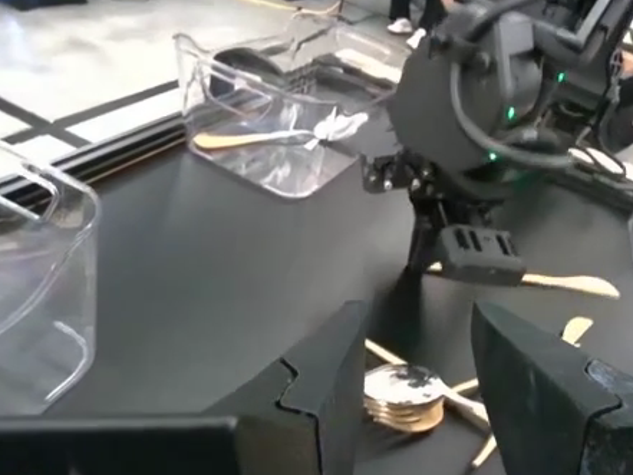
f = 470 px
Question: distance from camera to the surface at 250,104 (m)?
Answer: 0.449

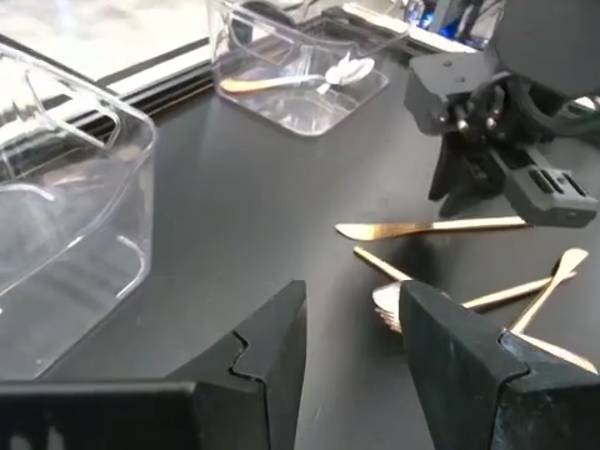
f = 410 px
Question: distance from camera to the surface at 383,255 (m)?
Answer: 0.333

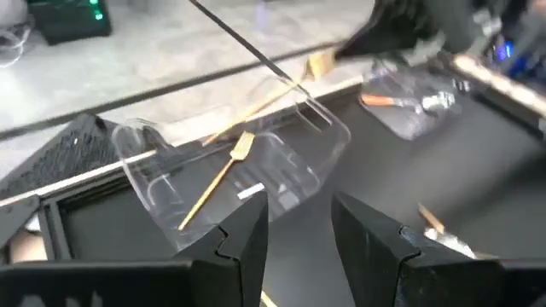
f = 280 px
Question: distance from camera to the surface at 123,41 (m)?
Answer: 2.210

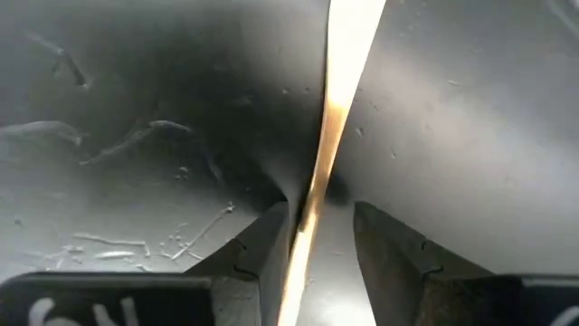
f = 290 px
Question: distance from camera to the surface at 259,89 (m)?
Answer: 0.093

